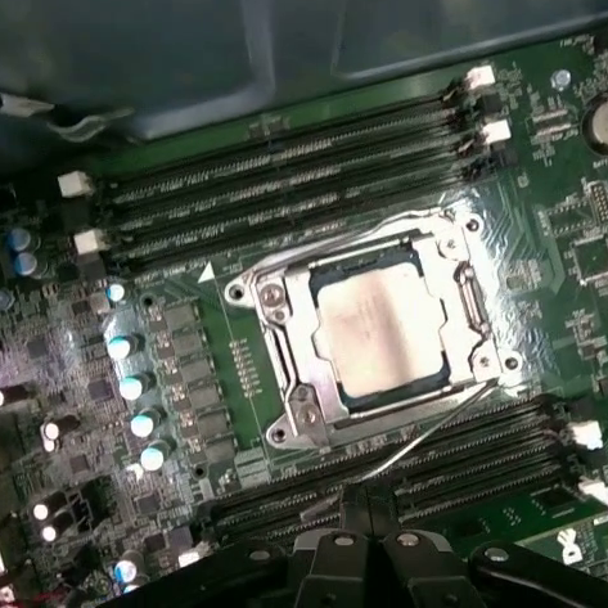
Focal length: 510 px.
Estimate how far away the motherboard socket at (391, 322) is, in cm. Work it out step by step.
Physical size ~ 8.3 cm
Edges: (270, 359), (482, 296)
Size in the image = sqrt((482 - 270)**2 + (359 - 296)**2) = 221 px
Distance = focal length * physical size / size in the image = 510 * 8.3 / 221 = 19.2 cm
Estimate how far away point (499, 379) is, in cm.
19.8
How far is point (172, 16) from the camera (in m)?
0.13
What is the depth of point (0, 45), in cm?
12.0
